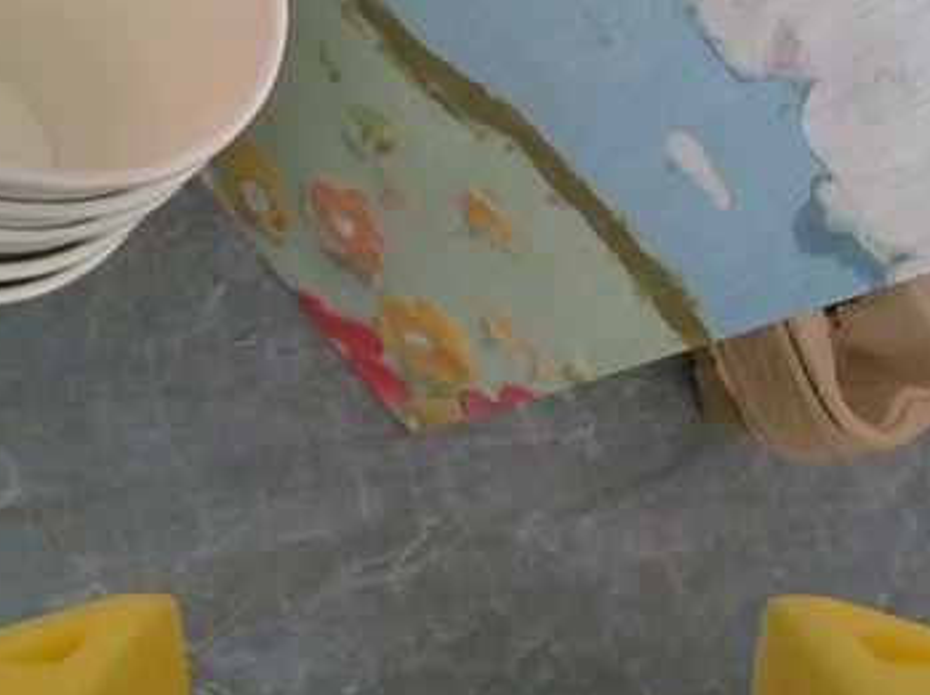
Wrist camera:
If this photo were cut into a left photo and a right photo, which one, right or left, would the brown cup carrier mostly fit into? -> right
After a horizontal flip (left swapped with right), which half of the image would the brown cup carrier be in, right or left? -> left
